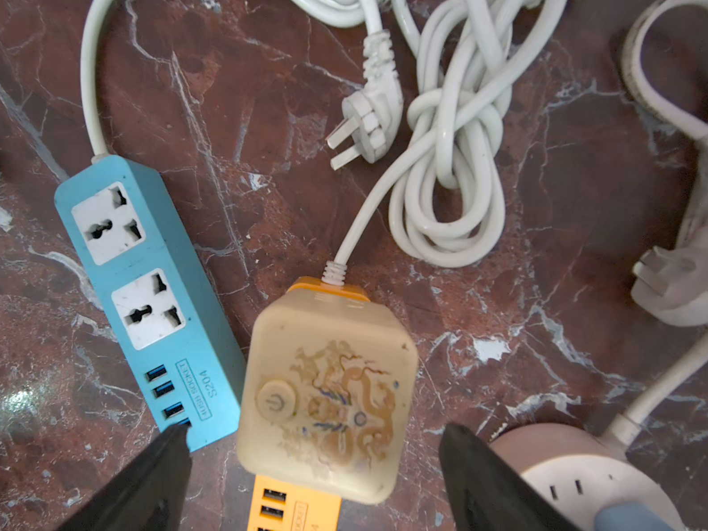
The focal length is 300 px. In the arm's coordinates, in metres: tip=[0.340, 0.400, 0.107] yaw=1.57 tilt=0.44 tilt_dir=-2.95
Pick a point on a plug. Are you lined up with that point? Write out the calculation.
Plug: at (328, 403)
Spot straight below the gripper: (318, 429)
Gap right in the picture ≈ 0.004 m
Gap up in the picture ≈ 0.009 m
Picture right, in the arm's axes = (cos(yaw), sin(yaw)) = (cos(1.57), sin(1.57)) = (0.001, 1.000)
Picture up, in the arm's axes = (-sin(yaw), cos(yaw)) = (-1.000, 0.001)
Move = gap right * picture right + gap up * picture up = 0.004 * (0.001, 1.000) + 0.009 * (-1.000, 0.001) = (-0.009, 0.004) m
Goal = tip + move = (0.340, 0.400) + (-0.009, 0.004) = (0.331, 0.404) m
Length of the move = sqrt((-0.009)^2 + 0.004^2) = 0.010 m
Lined up (within 0.02 m)? 0.010 < 0.02, so yes
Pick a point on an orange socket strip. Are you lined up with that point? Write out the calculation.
Orange socket strip: at (295, 505)
Spot straight below the gripper: (318, 429)
Gap right in the picture ≈ -0.018 m
Gap up in the picture ≈ -0.075 m
Picture right, in the arm's axes = (cos(yaw), sin(yaw)) = (cos(1.57), sin(1.57)) = (0.001, 1.000)
Picture up, in the arm's axes = (-sin(yaw), cos(yaw)) = (-1.000, 0.001)
Move = gap right * picture right + gap up * picture up = -0.018 * (0.001, 1.000) + (-0.075) * (-1.000, 0.001) = (0.075, -0.018) m
Goal = tip + move = (0.340, 0.400) + (0.075, -0.018) = (0.415, 0.382) m
Length of the move = sqrt(0.075^2 + (-0.018)^2) = 0.077 m
Lined up (within 0.02 m)? 0.077 >= 0.02, so no
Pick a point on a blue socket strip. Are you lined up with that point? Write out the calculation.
Blue socket strip: at (146, 292)
Spot straight below the gripper: (318, 429)
Gap right in the picture ≈ -0.100 m
Gap up in the picture ≈ 0.035 m
Picture right, in the arm's axes = (cos(yaw), sin(yaw)) = (cos(1.57), sin(1.57)) = (0.001, 1.000)
Picture up, in the arm's axes = (-sin(yaw), cos(yaw)) = (-1.000, 0.001)
Move = gap right * picture right + gap up * picture up = -0.100 * (0.001, 1.000) + 0.035 * (-1.000, 0.001) = (-0.035, -0.100) m
Goal = tip + move = (0.340, 0.400) + (-0.035, -0.100) = (0.305, 0.300) m
Length of the move = sqrt((-0.035)^2 + (-0.100)^2) = 0.106 m
Lined up (within 0.02 m)? 0.106 >= 0.02, so no
